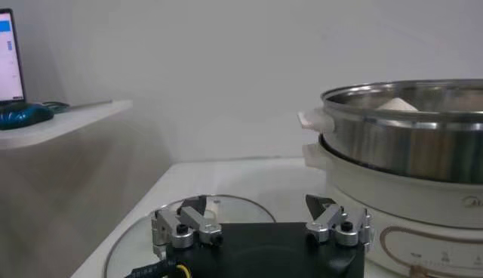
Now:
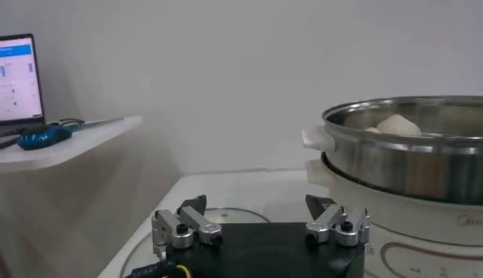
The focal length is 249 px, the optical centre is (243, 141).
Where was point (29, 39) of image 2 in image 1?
[8, 15]
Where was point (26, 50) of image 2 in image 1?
[5, 27]
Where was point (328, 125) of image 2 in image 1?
[328, 105]
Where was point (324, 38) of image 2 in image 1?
[322, 20]
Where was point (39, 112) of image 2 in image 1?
[20, 94]
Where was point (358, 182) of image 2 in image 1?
[357, 164]
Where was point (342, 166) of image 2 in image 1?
[341, 147]
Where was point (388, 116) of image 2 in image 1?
[388, 100]
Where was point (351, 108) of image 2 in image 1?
[350, 91]
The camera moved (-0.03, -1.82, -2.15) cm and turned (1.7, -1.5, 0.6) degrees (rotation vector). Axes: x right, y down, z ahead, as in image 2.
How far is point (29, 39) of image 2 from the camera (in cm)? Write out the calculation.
In image 1: (8, 15)
Lens distortion: small
Without the rotation = (8, 15) rotated by (-1.7, 1.5, -0.6) degrees = (22, 29)
Shift in y = 29 - 39 = -10 px
Pixels from centre = 29 - 141 = -112 px
Depth = (focal length * move down - pixels from centre * move ahead) / shift = (249 * (-1.82) - (-112) * (-2.15)) / (-10) = (-453.18 - 240.8) / (-10) = -693.98 / (-10) = 69.4 cm
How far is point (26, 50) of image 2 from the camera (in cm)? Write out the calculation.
In image 1: (5, 27)
Lens distortion: small
Without the rotation = (5, 27) rotated by (-1.7, 1.5, -0.6) degrees = (19, 41)
Shift in y = 41 - 50 = -9 px, too small to triangulate
Depth ~ 68.2 cm
